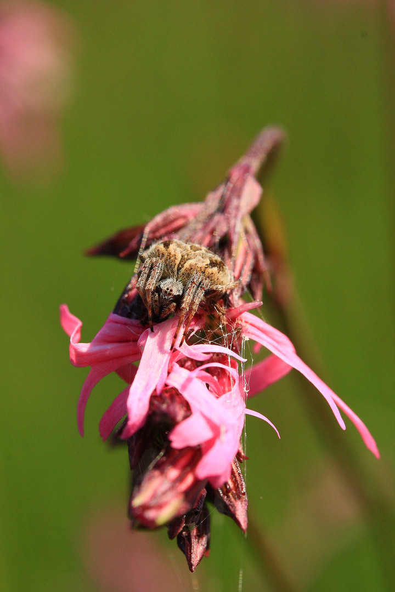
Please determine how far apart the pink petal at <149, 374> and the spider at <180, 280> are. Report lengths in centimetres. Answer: Around 0.9 centimetres
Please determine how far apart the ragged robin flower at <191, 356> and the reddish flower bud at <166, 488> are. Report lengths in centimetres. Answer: Around 1.2 centimetres
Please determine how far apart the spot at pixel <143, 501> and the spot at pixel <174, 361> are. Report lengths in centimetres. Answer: Around 1.2 centimetres
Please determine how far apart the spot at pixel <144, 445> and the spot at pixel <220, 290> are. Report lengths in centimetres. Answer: Around 1.6 centimetres
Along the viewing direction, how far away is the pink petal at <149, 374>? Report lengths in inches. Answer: Around 2.4 inches
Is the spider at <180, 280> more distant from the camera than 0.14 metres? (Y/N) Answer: N
